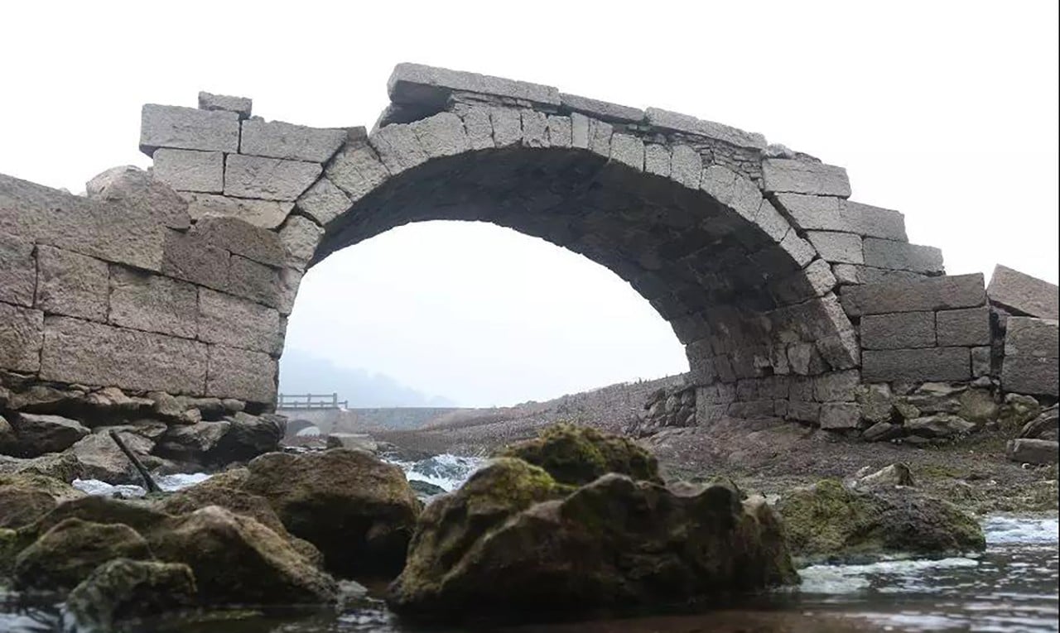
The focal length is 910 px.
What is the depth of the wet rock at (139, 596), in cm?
232.4
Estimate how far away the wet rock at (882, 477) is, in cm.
544.9
